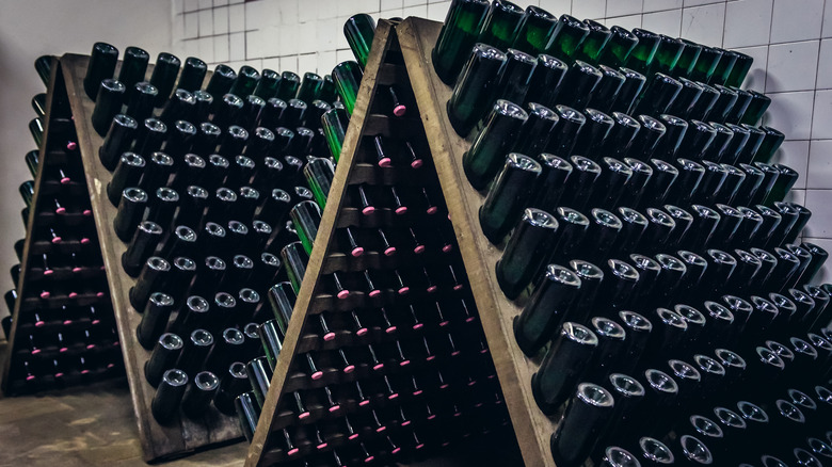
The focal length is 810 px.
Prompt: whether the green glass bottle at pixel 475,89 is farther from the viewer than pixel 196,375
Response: No.

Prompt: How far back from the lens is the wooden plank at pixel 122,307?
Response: 2.45 m.

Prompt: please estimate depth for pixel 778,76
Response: 2.52 m.

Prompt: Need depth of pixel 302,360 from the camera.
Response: 2.09 m.

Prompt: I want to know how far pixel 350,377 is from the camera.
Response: 2.14 m.

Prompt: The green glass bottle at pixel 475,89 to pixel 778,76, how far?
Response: 1.29 m.

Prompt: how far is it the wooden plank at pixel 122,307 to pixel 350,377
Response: 0.79 m.

